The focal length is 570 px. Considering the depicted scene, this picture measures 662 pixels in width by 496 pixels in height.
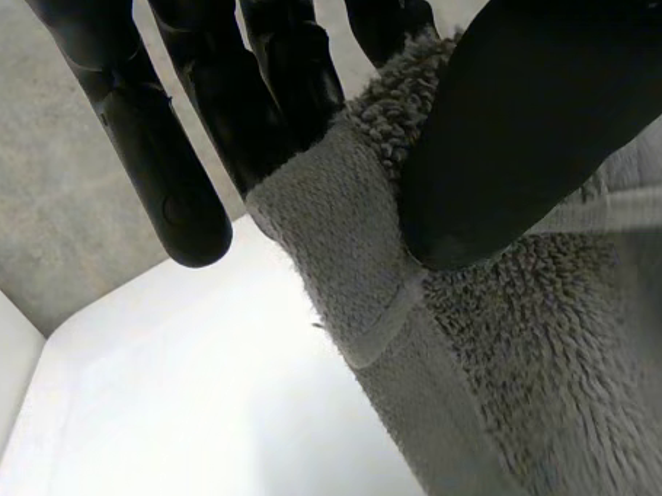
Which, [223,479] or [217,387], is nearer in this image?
[223,479]

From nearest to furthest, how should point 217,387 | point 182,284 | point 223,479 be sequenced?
point 223,479 < point 217,387 < point 182,284

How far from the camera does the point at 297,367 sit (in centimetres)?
40.3

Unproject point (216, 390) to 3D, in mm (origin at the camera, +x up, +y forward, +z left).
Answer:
(-106, 427, 85)

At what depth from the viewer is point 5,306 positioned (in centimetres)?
66.0

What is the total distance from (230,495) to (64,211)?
1.509 feet

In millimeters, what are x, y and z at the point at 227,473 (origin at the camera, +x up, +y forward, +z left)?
(-137, 349, 62)

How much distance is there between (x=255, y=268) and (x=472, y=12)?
429mm

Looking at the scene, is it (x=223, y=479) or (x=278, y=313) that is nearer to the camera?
(x=223, y=479)

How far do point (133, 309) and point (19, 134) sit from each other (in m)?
0.225

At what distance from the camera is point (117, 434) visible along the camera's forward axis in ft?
1.458

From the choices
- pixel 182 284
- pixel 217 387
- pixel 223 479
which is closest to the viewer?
pixel 223 479

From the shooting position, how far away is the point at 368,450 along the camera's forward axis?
0.311 m

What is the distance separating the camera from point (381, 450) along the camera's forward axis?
30.6cm

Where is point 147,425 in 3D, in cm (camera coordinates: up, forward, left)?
(-13.3, 43.3, 13.7)

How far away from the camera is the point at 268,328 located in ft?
1.525

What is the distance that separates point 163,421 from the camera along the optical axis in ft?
1.404

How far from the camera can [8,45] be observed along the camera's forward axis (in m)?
0.598

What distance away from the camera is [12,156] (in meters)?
0.637

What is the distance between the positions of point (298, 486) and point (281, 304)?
0.639ft

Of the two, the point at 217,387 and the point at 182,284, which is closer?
the point at 217,387

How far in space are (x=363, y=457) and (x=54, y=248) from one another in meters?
0.519

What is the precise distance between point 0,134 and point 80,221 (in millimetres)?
123
